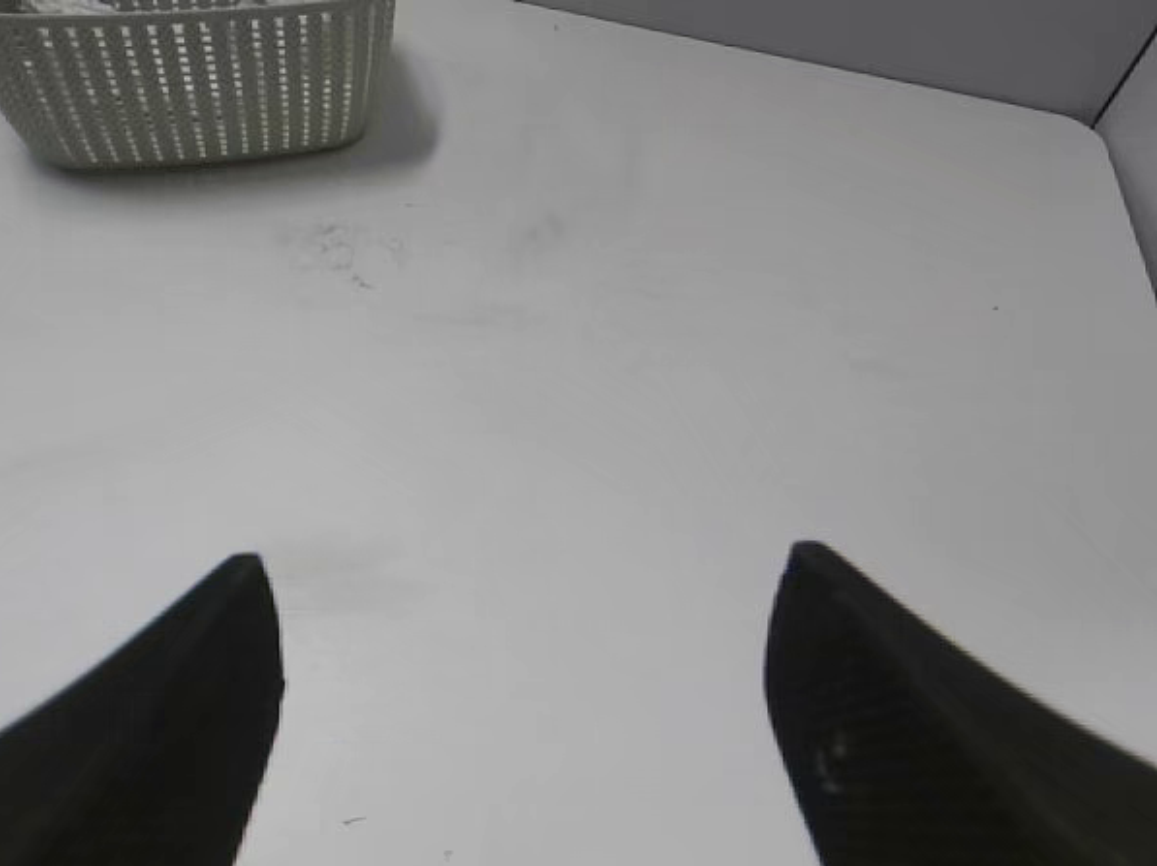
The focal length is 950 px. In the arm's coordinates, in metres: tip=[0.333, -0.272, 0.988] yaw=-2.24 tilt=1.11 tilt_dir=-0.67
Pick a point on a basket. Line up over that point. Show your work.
Basket: pixel (159, 82)
Spot straight below the gripper: below the picture
Gap right in the picture ≈ -0.162 m
Gap up in the picture ≈ 0.350 m
Picture right, in the arm's axes = (cos(yaw), sin(yaw)) = (cos(-2.24), sin(-2.24)) = (-0.620, -0.784)
Picture up, in the arm's axes = (-sin(yaw), cos(yaw)) = (0.784, -0.620)
Move = gap right * picture right + gap up * picture up = -0.162 * (-0.620, -0.784) + 0.350 * (0.784, -0.620) = (0.375, -0.090) m
New position = tip + move = (0.333, -0.272) + (0.375, -0.090) = (0.708, -0.362) m
Length of the move = sqrt(0.375^2 + (-0.090)^2) = 0.386 m
Lined up before moving (within 0.02 m)? 0.386 >= 0.02, so no
